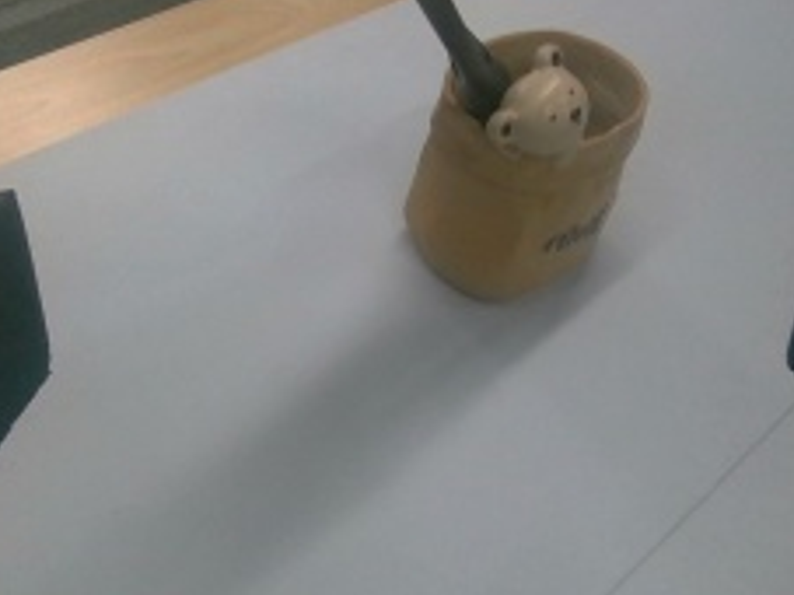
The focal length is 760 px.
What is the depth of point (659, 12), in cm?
45.4
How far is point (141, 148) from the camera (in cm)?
35.7
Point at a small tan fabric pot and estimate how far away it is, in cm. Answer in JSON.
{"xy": [522, 169], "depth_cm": 25.4}
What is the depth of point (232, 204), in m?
0.34
